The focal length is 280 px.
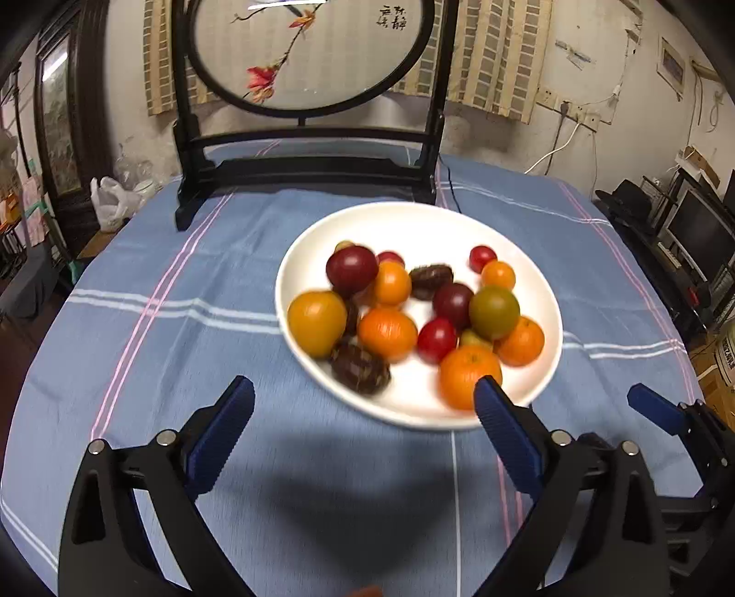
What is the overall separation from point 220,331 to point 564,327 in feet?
1.127

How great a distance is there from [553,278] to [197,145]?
20.39 inches

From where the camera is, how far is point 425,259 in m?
0.294

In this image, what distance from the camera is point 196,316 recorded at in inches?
8.84

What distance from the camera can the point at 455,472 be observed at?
159 mm

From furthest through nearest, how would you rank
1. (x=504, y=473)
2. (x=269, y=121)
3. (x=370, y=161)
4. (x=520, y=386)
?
(x=269, y=121) → (x=370, y=161) → (x=520, y=386) → (x=504, y=473)

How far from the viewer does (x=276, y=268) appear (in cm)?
27.8

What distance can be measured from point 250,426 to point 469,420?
0.145 meters

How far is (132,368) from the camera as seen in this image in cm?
18.2

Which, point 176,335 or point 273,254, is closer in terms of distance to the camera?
point 176,335

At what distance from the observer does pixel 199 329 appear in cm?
21.8

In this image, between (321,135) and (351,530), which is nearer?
(351,530)

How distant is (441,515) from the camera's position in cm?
13.8

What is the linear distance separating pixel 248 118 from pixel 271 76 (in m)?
0.811

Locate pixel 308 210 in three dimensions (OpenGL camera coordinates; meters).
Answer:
(-0.071, 0.120, -0.352)

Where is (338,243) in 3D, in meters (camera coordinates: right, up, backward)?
(-0.023, 0.056, -0.266)

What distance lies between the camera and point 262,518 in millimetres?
130

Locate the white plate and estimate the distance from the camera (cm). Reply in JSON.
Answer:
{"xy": [414, 220], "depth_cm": 31.5}
